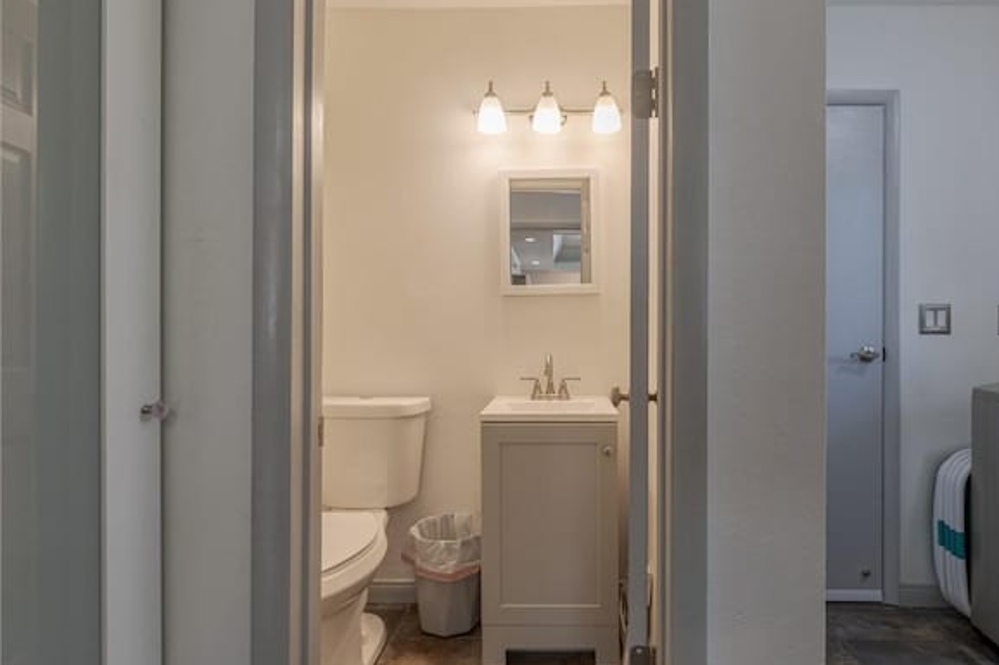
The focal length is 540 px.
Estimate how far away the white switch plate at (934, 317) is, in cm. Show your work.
Opposite edges: (918, 319), (951, 319)
True size ≈ 13.2 cm
Size in pixels = 951 - 918 = 33 px
Depth = focal length · true size / size in pixels = 540 · 13.2 / 33 = 216.0 cm
